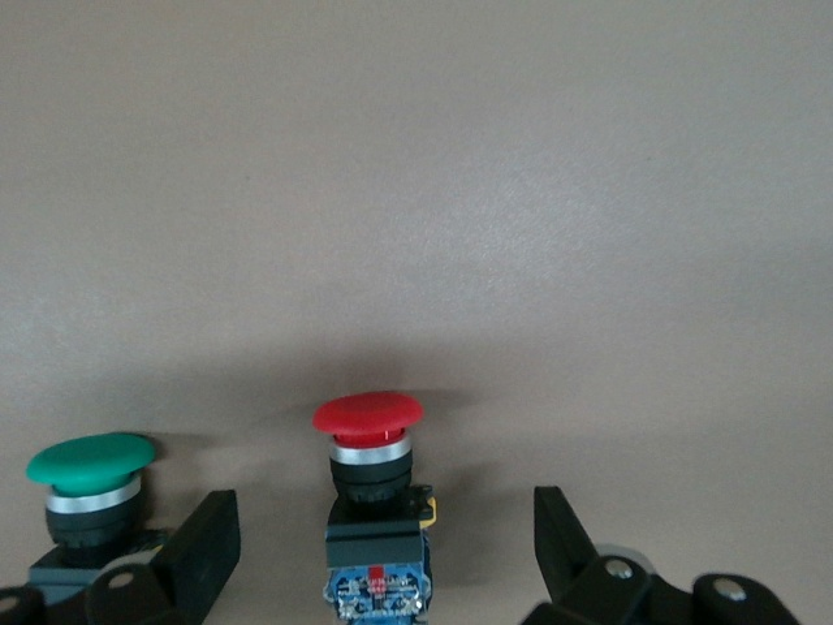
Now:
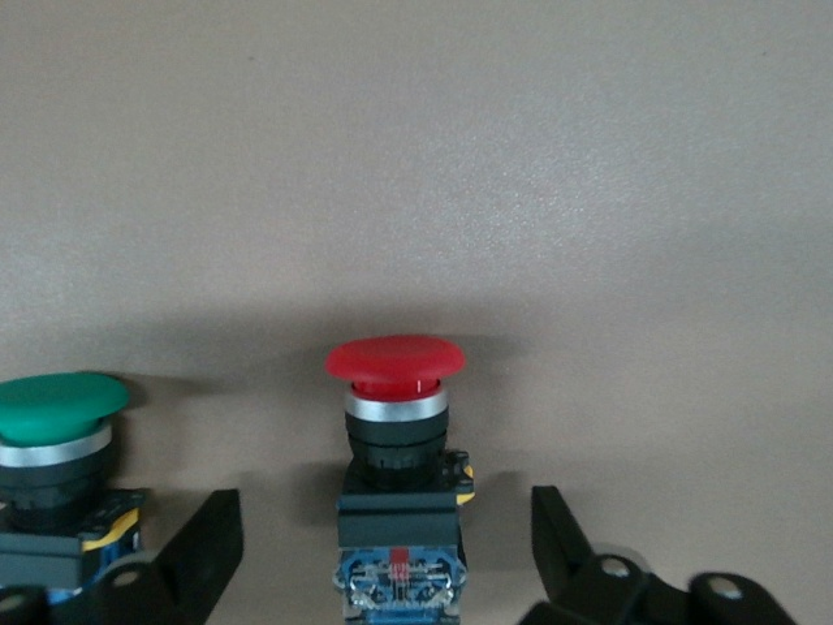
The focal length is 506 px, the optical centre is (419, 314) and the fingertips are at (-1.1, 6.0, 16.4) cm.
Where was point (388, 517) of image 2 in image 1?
[366, 541]
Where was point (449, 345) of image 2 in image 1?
[411, 400]
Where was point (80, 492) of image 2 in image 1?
[118, 533]
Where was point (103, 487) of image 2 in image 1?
[135, 528]
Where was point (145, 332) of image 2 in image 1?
[166, 398]
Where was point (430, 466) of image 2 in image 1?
[398, 498]
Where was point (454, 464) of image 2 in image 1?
[420, 496]
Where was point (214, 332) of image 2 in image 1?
[222, 396]
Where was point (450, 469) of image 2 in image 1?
[416, 500]
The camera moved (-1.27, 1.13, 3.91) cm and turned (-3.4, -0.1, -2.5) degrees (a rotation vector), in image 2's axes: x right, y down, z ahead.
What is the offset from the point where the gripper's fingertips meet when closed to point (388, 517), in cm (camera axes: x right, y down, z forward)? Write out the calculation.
In image 1: (366, 541)
Lens distortion: small
With the camera's turn undone = (366, 541) rotated by (3.4, 0.1, 2.5) degrees = (359, 503)
Disparity in x = 359 - 388 = -29 px
Pixels from centre = 359 - 419 = -60 px
Depth = (focal length × move right - pixels from centre × move ahead) / disparity = (506 × (-1.27) - (-60) × 3.91) / (-29) = (-642.62 - (-234.6)) / (-29) = -408.02 / (-29) = 14.1 cm
Right of the camera = (x - centre x) × depth / focal length = (388 - 419) × 14.1 / 506 = -0.9 cm
Down from the camera = (y - centre y) × depth / focal length = (517 - 314) × 14.1 / 506 = 5.7 cm
From the fingertips = (right, down, depth) - fingertips = (-0.9, 5.7, 14.1) - (-1.1, 6.0, 16.4) = (0.2, -0.3, -2.3) cm
Between the fingers? yes
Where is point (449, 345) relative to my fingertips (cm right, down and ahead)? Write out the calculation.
In image 1: (411, 400)
Lens distortion: small
With the camera's turn undone = (411, 400) rotated by (3.4, 0.1, 2.5) degrees = (409, 369)
Disparity in x = 409 - 449 = -40 px
Pixels from centre = 409 - 419 = -10 px
Depth = (focal length × move right - pixels from centre × move ahead) / disparity = (506 × (-1.27) - (-10) × 3.91) / (-40) = (-642.62 - (-39.1)) / (-40) = -603.52 / (-40) = 15.1 cm
Right of the camera = (x - centre x) × depth / focal length = (449 - 419) × 15.1 / 506 = 0.9 cm
Down from the camera = (y - centre y) × depth / focal length = (345 - 314) × 15.1 / 506 = 0.9 cm
From the fingertips = (right, down, depth) - fingertips = (0.9, 0.9, 15.1) - (-1.1, 6.0, 16.4) = (2.0, -5.1, -1.3) cm
Between the fingers? no
